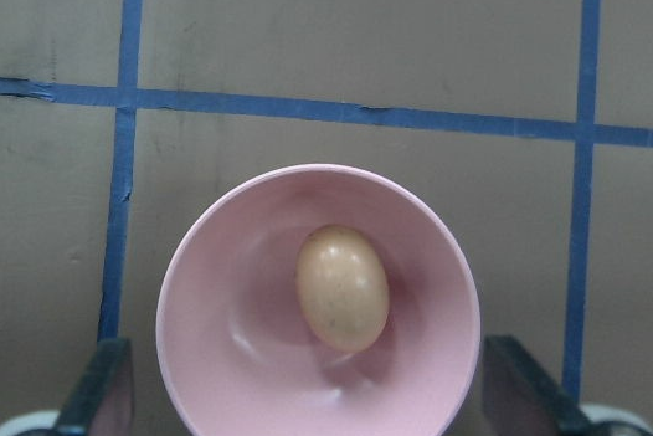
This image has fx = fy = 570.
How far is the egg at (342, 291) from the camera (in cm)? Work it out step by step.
Physical size: about 5.6 cm
Endpoints: (342, 226), (342, 350)
Size in the image = 350 - 226 = 124 px
Distance from the camera = focal length * physical size / size in the image = 570 * 5.6 / 124 = 25.7 cm
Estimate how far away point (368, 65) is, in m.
0.30
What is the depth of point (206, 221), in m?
0.24
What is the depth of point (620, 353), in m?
0.29
